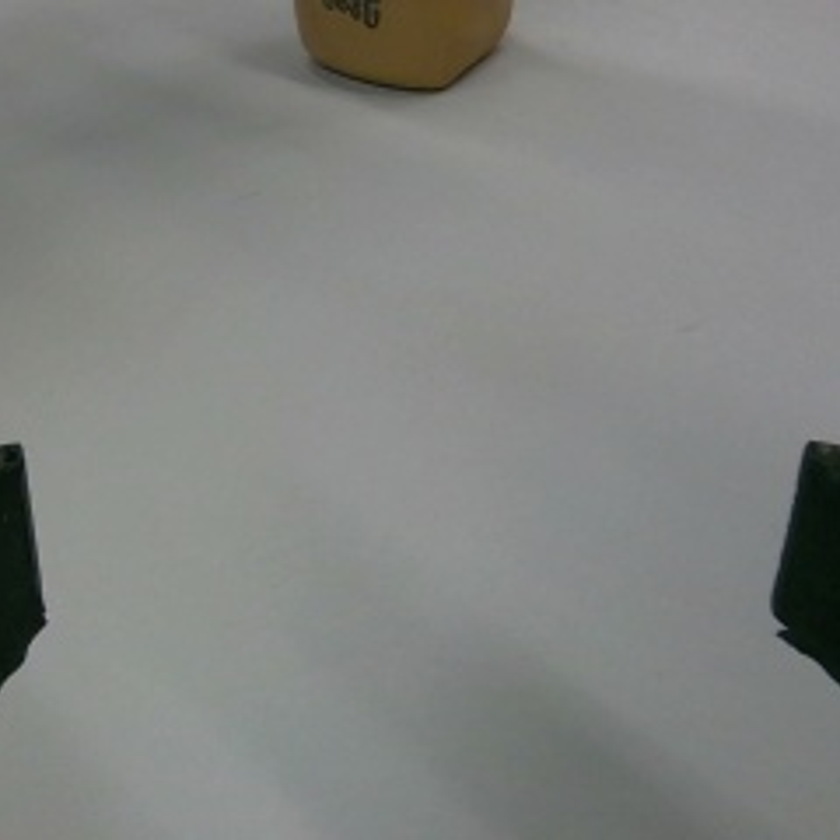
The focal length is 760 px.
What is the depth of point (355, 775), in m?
0.132
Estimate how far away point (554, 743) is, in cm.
13.2
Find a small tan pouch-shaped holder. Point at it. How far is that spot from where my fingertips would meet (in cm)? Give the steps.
Where the fingertips would meet: at (394, 463), depth ≈ 11.2 cm
Small tan pouch-shaped holder: at (390, 43), depth ≈ 27.4 cm
Ahead = object depth - fingertip depth = 27.4 - 11.2 = 16.2 cm
Right of the fingertips ≈ 1.1 cm
Down from the fingertips ≈ -14.2 cm
Straight-line distance = sqrt(ahead^2 + right^2 + down^2) = sqrt(16.2^2 + 1.1^2 + (-14.2)^2) = 21.6 cm
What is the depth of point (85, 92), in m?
0.322
